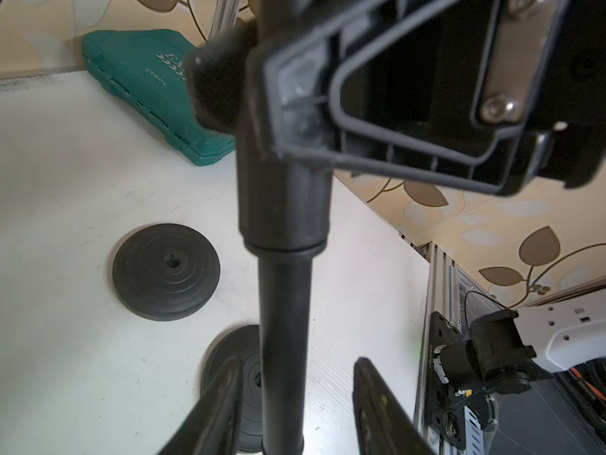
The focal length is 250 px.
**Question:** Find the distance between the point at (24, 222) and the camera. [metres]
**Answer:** About 0.254 m

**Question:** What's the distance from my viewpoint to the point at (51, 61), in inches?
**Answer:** About 14.7 in

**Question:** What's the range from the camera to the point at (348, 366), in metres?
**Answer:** About 0.354 m

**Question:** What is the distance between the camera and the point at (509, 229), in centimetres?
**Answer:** About 57.9 cm

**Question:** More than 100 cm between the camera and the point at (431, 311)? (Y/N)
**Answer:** N

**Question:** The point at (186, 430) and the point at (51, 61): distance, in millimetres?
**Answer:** About 547 mm

